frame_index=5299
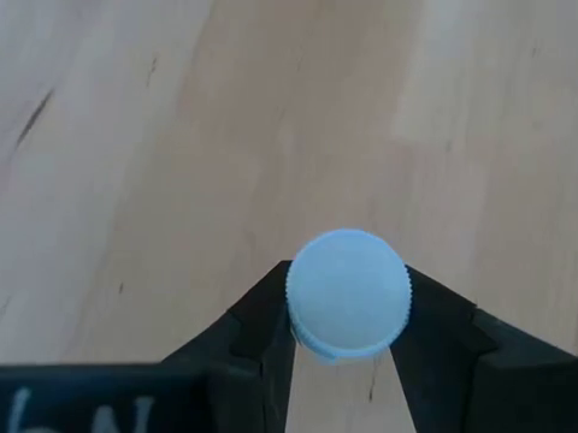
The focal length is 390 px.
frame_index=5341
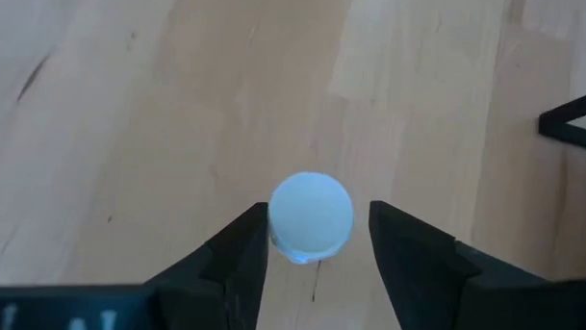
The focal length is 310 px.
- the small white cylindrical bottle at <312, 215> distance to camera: 93 millimeters.
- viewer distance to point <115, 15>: 166 millimeters.
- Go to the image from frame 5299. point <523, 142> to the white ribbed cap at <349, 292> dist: 133 millimeters.
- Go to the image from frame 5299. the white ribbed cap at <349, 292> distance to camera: 81 millimeters.
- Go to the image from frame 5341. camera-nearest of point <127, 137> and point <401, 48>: Point <127, 137>.
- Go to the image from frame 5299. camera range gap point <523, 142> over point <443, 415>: 97 millimeters.
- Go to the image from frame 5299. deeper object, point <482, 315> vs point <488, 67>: Point <488, 67>.
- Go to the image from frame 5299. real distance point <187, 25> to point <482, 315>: 171 millimeters.
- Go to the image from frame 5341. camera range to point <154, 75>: 161 millimeters.
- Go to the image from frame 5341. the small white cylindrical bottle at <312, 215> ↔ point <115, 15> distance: 157 millimeters.
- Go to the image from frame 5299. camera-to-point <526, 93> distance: 171 millimeters.
